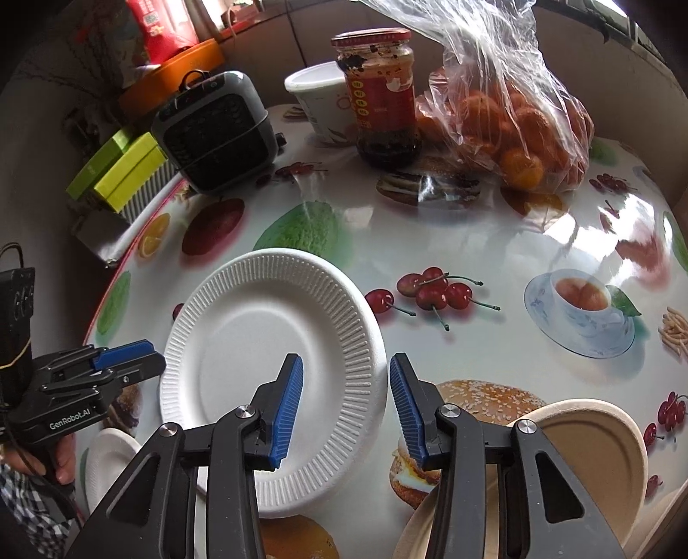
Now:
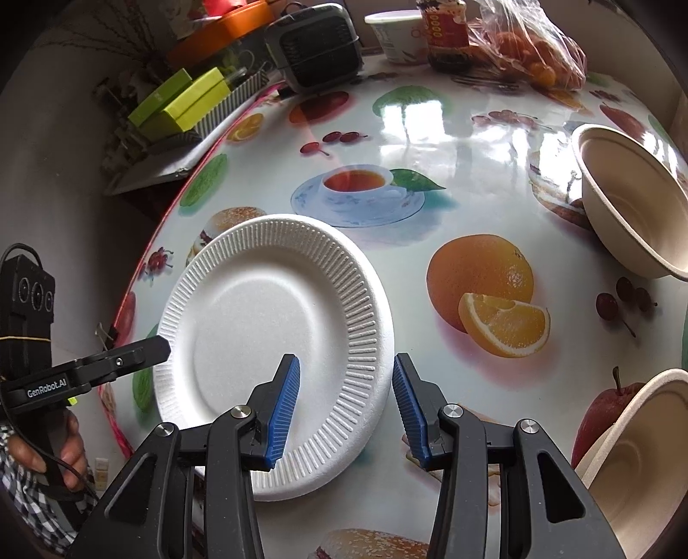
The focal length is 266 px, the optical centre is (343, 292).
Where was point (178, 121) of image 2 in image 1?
[109, 199]
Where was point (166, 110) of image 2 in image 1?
[96, 188]
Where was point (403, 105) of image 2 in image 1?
hidden
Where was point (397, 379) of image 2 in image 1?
on the gripper
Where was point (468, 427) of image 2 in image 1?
on the gripper
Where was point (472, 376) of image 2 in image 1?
out of view
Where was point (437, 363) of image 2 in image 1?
out of view
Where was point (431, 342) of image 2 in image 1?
out of view
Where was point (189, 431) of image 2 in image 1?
on the gripper
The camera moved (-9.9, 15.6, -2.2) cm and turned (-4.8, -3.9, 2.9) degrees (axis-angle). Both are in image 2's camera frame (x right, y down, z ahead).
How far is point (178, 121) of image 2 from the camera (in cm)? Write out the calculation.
Same point in image 1: (109, 199)
Lens distortion: too large to triangulate
Depth: about 35.6 cm
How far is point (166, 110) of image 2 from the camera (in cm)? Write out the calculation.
Same point in image 1: (96, 188)
Lens distortion: too large to triangulate
Depth: about 32.3 cm
